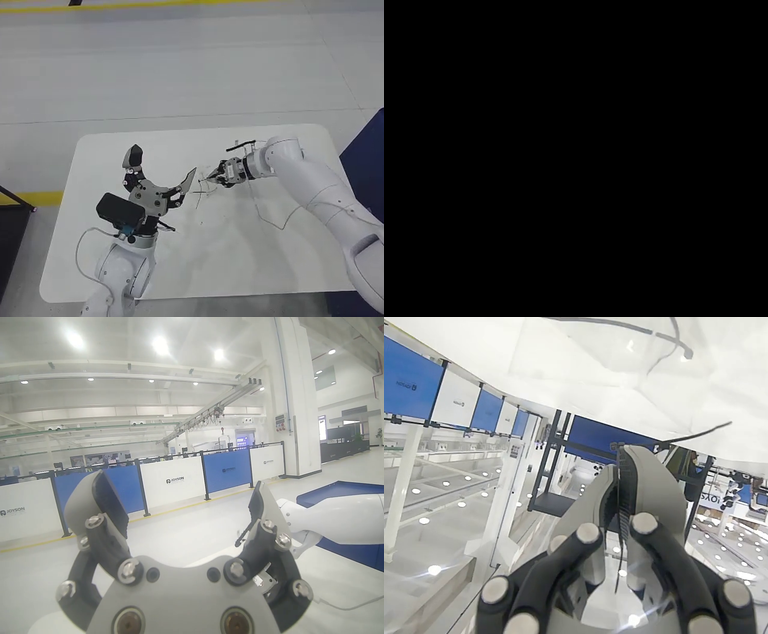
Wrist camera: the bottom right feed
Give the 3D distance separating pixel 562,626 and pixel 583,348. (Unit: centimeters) 17.4 centimeters
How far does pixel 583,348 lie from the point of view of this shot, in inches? 7.0 inches
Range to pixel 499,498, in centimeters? 575.3 centimeters
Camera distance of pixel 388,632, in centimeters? 379.3 centimeters
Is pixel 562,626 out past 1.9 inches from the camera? yes
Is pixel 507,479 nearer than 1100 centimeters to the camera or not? yes
